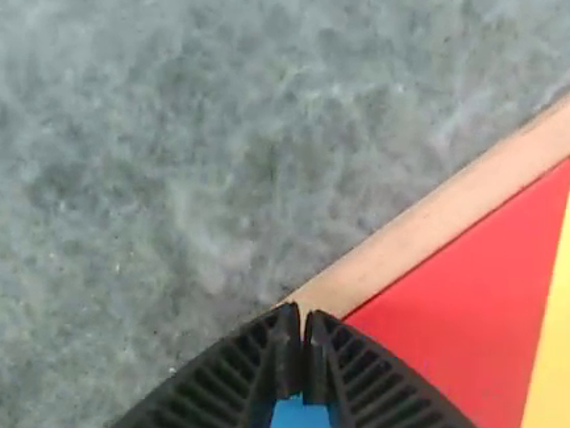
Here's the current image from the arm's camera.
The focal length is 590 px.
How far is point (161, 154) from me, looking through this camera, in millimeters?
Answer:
141 mm
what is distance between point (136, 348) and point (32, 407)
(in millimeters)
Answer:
29 mm
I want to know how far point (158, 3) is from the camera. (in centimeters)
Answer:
13.8 cm
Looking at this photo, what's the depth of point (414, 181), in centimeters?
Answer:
13.7 cm
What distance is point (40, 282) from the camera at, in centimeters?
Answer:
14.6 cm
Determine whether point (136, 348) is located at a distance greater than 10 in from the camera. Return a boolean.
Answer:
False
